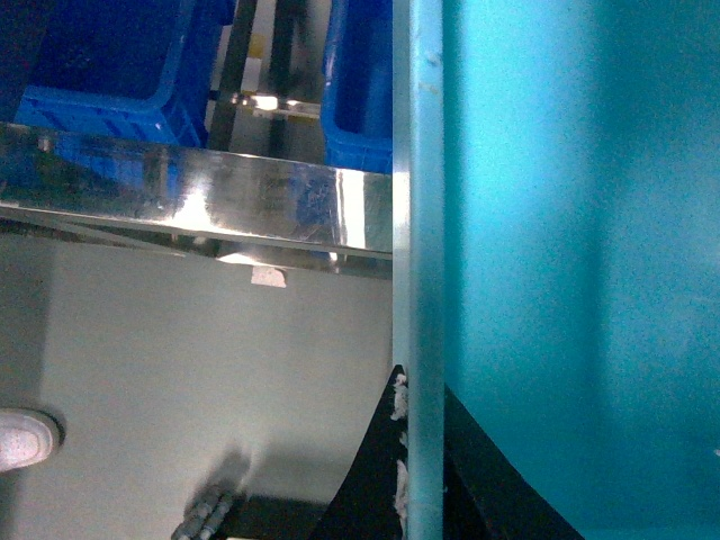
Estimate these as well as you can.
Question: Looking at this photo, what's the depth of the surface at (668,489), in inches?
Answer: The surface at (668,489) sits about 6.4 inches away.

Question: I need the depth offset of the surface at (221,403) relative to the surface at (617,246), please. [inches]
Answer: It's 25.7 inches farther away.

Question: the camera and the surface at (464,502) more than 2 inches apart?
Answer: yes

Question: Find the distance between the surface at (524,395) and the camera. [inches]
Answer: It's 6.2 inches away.

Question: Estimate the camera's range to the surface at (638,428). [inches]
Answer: Depth: 6.5 inches.

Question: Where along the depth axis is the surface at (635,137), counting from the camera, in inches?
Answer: I'd say 6.7 inches.

